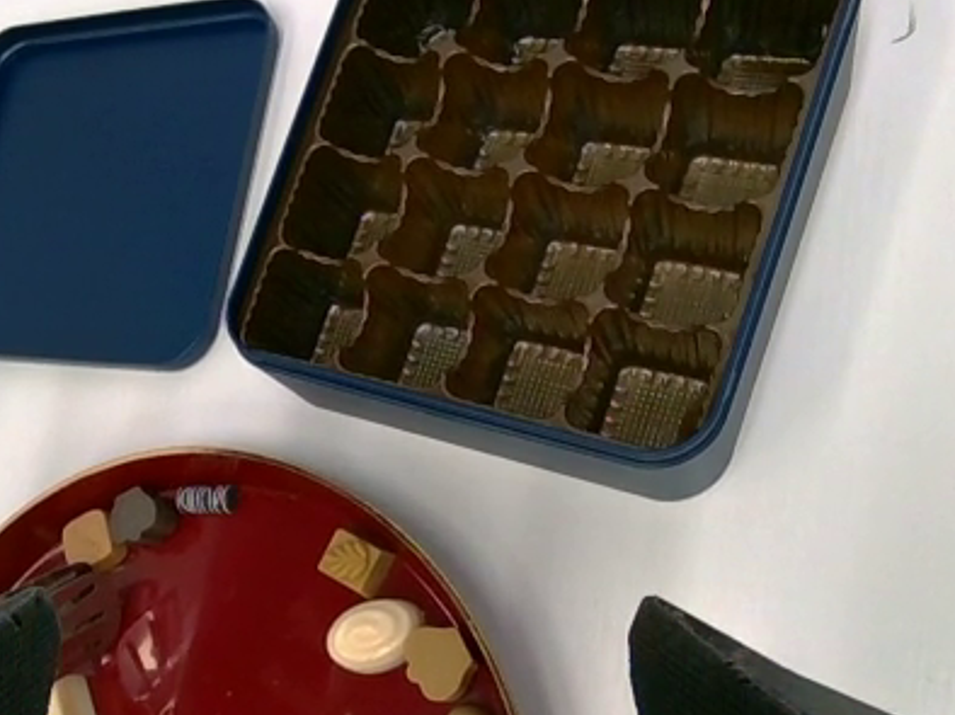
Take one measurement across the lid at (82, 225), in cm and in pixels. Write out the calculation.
Real size ≈ 18.8 cm
Opposite edges: (53, 360), (129, 12)
Size in the image = sqrt((129 - 53)^2 + (360 - 12)^2) = 356 px
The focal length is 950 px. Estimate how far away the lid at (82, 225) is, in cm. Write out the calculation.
Distance from the camera = focal length * real size / size in the image = 950 * 18.8 / 356 = 50.2 cm
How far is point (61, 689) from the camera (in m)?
0.402
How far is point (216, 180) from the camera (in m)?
0.448
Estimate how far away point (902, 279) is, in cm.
32.3
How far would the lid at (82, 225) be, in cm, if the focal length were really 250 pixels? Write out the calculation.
Distance from the camera = focal length * real size / size in the image = 250 * 18.8 / 356 = 13.2 cm
